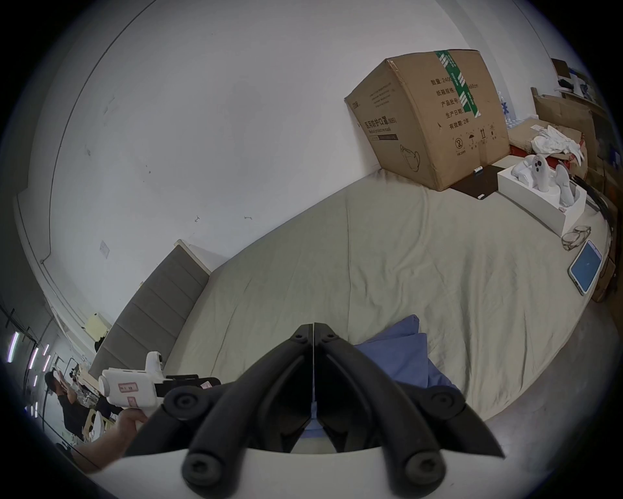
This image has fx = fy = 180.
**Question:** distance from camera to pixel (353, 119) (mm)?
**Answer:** Looks like 905 millimeters.

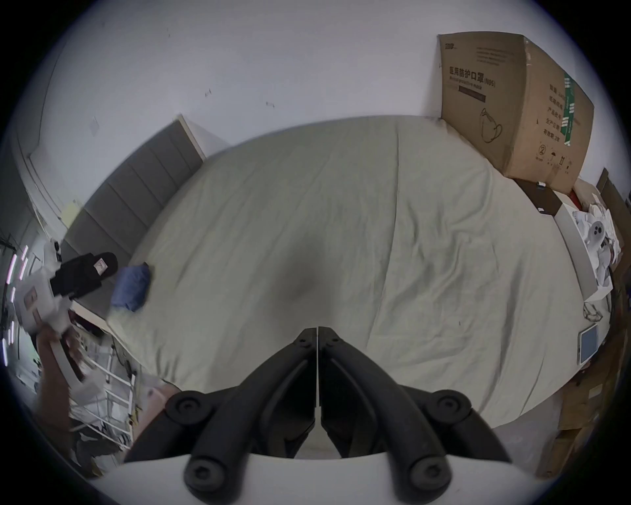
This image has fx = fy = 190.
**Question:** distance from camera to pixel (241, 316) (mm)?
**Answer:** Looks like 307 millimeters.

